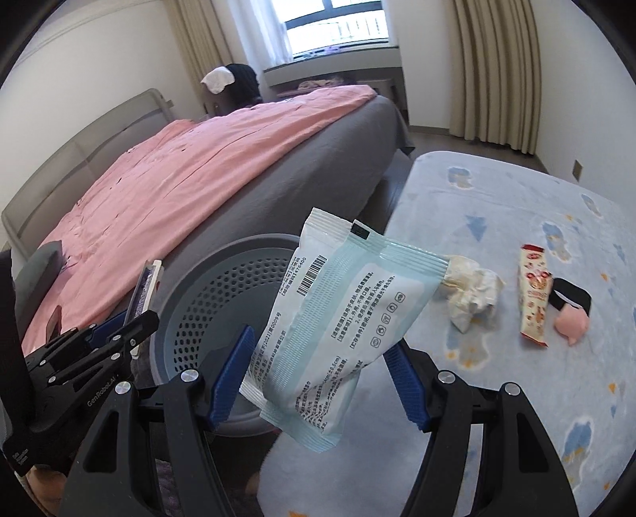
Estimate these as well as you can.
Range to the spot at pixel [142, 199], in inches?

17.8 in.

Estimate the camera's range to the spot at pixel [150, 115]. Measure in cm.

I'd estimate 150.6 cm.

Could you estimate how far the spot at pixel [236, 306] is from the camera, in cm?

39.8 cm or so.

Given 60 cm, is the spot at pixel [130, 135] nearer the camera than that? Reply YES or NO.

NO

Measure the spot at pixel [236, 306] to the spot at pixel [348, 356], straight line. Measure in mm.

My estimate is 341 mm.

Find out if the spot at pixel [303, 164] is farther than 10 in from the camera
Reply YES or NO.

YES

